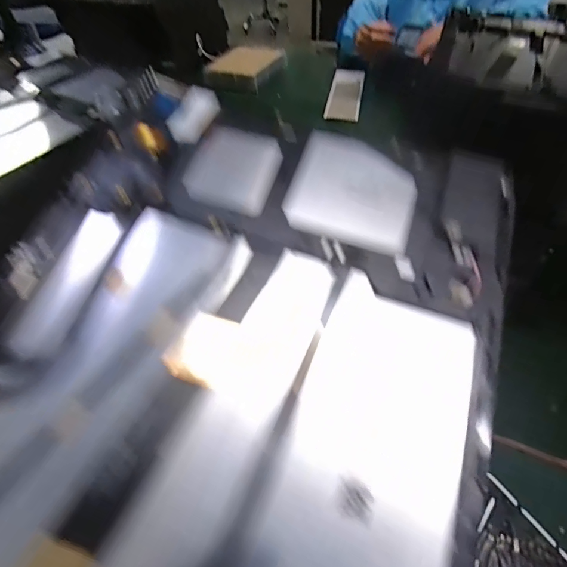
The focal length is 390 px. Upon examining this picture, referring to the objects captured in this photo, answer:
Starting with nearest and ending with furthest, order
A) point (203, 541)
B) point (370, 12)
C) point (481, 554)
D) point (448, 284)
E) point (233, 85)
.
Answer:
1. point (203, 541)
2. point (448, 284)
3. point (481, 554)
4. point (233, 85)
5. point (370, 12)

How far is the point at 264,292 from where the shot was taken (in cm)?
12.2

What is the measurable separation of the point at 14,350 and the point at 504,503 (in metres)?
0.410

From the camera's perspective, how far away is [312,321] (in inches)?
4.75

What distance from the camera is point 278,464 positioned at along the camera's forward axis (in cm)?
10.5

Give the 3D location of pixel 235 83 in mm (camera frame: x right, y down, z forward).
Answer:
(-134, -556, 1100)

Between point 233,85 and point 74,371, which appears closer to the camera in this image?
point 74,371

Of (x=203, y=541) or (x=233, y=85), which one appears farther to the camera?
(x=233, y=85)

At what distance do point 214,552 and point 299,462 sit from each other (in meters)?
0.029

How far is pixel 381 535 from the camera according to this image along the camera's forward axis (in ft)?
0.325

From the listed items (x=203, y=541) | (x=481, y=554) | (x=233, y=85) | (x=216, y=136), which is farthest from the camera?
(x=233, y=85)

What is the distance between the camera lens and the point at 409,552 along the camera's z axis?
98 mm

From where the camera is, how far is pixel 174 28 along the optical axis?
1.179m

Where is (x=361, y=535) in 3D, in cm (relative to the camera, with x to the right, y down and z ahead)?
(2.0, 6.3, 9.9)

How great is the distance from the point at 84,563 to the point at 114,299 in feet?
0.224

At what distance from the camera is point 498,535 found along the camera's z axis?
0.338 metres

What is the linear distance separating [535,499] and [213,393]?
38.7 cm

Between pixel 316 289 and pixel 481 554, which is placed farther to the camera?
pixel 481 554

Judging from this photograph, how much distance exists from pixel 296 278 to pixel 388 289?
1.14 inches

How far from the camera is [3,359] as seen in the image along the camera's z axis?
11.3 centimetres

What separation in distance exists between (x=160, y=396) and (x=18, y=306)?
0.052 m

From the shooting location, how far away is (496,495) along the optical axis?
358 millimetres

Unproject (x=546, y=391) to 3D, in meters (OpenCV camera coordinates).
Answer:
(0.276, 0.113, 0.415)
